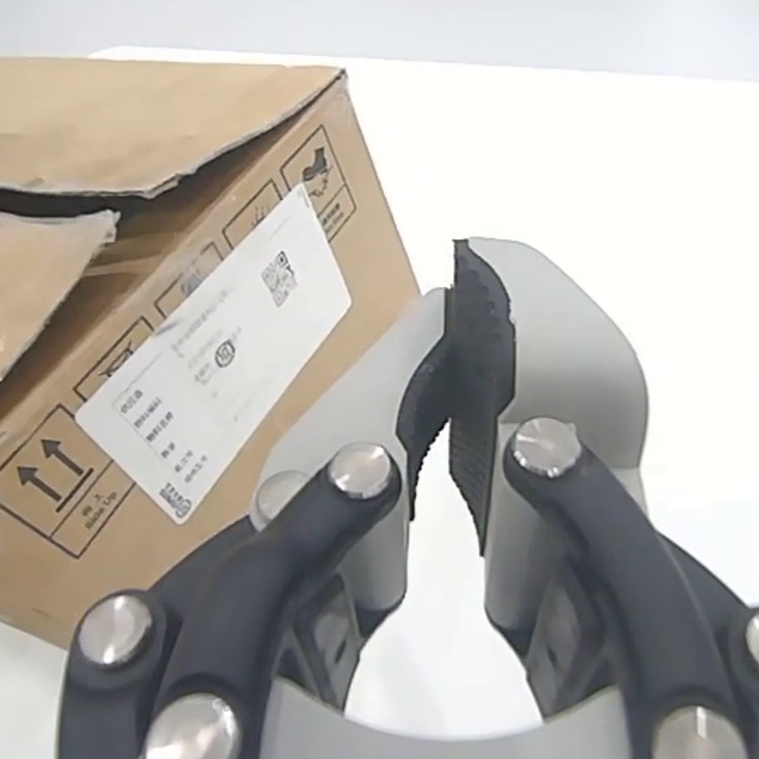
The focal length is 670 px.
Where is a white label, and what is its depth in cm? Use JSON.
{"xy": [203, 383], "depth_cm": 26.6}
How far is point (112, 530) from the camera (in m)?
0.24
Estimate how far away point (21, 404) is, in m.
0.20
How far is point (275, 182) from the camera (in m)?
0.28
